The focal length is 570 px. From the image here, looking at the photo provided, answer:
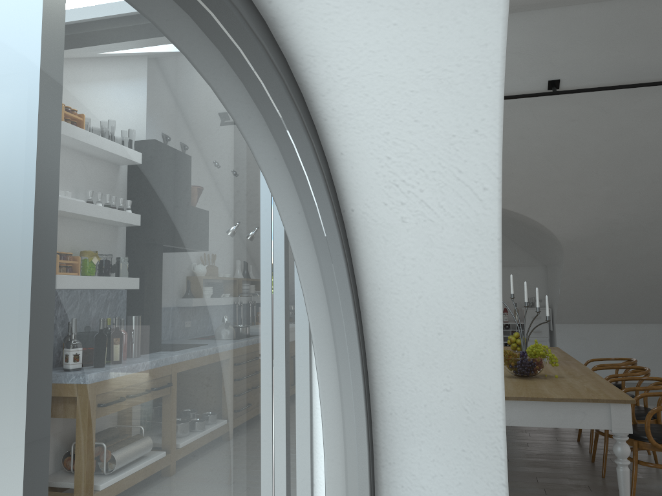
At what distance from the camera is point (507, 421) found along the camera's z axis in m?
3.62

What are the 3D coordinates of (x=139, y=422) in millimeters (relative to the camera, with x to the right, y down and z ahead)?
(-10523, 10545, 31567)

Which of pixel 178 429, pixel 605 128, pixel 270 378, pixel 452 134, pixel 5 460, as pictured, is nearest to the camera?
pixel 452 134

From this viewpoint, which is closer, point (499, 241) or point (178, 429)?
point (499, 241)

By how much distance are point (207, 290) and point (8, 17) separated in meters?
20.0

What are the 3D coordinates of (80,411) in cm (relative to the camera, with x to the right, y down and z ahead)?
(-1368, 989, 3130)

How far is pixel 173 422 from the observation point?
3088 centimetres

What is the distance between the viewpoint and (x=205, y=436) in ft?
98.5

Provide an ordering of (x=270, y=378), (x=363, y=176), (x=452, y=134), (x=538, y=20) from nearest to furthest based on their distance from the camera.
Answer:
(x=452, y=134) → (x=363, y=176) → (x=538, y=20) → (x=270, y=378)

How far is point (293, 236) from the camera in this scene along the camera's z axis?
1483 cm

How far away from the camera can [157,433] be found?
3117cm

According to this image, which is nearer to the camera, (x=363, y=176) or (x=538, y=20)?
(x=363, y=176)

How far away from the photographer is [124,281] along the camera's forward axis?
33225 millimetres

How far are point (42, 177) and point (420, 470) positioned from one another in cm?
1705

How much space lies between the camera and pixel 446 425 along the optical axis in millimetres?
1121

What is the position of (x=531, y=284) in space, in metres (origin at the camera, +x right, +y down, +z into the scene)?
(3.52, 0.95, 10.09)

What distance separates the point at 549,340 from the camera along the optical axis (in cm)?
993

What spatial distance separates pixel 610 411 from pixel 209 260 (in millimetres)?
30843

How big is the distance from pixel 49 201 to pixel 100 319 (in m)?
18.4

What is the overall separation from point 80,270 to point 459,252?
116 feet

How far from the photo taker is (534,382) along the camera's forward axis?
412 cm

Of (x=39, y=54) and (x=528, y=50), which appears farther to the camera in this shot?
(x=39, y=54)

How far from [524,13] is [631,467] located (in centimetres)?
418
